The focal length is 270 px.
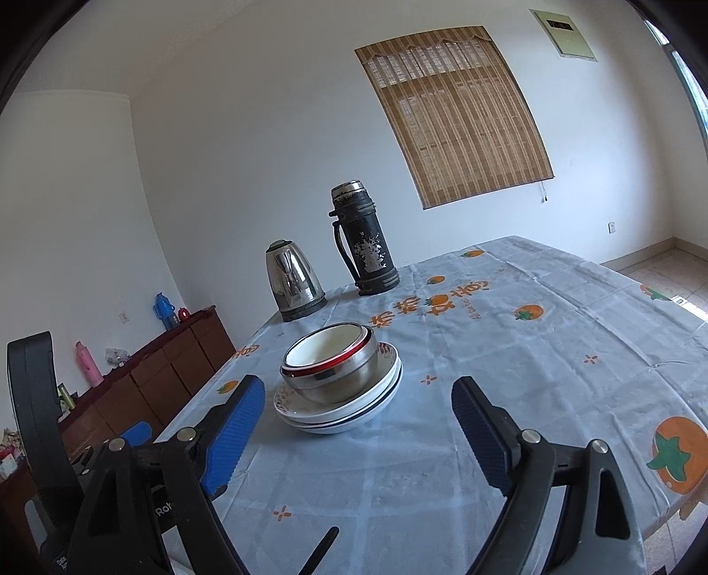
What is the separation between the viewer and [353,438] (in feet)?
0.946

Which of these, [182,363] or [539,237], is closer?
[539,237]

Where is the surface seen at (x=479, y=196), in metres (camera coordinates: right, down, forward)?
(0.940, -0.828, 1.808)

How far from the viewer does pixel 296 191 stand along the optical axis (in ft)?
6.569

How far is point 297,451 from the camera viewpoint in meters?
0.294

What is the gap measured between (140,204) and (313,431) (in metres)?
3.245

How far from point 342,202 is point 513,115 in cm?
193.0

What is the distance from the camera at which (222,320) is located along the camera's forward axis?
2.569 meters

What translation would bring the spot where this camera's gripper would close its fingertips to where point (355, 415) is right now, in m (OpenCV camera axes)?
(-0.002, 0.082, 0.145)

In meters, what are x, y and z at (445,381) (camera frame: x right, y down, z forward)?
(0.115, 0.098, 0.328)

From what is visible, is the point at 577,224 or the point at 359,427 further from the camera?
the point at 577,224

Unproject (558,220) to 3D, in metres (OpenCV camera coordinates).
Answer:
(1.661, -0.693, 1.705)

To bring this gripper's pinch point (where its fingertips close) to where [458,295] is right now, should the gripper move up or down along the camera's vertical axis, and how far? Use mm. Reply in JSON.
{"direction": "up", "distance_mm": 56}

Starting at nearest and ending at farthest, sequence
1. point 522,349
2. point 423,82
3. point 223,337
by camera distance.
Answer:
1. point 522,349
2. point 423,82
3. point 223,337

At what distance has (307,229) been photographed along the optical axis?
209.6 centimetres

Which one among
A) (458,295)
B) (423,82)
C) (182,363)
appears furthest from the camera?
(182,363)

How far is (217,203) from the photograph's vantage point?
2132mm

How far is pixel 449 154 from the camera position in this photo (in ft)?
5.734

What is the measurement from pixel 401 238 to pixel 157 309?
2406 millimetres

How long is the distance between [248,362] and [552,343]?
641 mm

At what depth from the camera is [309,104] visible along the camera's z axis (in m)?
1.724

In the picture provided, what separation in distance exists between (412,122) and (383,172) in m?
0.486

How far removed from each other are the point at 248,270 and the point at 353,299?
179.9 centimetres

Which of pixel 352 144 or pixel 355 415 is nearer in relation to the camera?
pixel 355 415

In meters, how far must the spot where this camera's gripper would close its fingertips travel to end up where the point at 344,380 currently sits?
0.171

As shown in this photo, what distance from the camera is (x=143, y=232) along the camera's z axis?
217.7 centimetres

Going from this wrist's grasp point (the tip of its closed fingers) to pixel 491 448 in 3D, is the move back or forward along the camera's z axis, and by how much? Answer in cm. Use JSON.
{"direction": "back", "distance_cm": 5.3}
